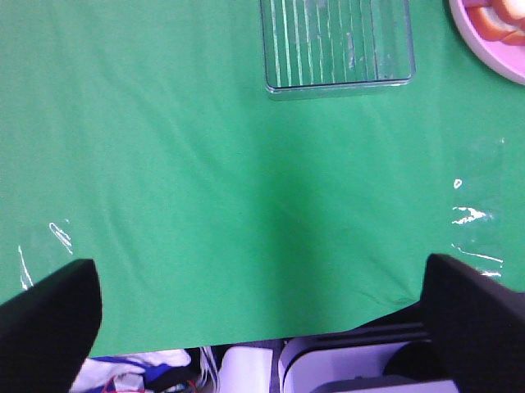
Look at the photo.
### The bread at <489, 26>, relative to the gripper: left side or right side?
right

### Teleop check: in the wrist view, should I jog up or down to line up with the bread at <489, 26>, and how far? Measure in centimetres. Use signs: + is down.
-7.0

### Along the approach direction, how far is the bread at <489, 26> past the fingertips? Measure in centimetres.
31.4

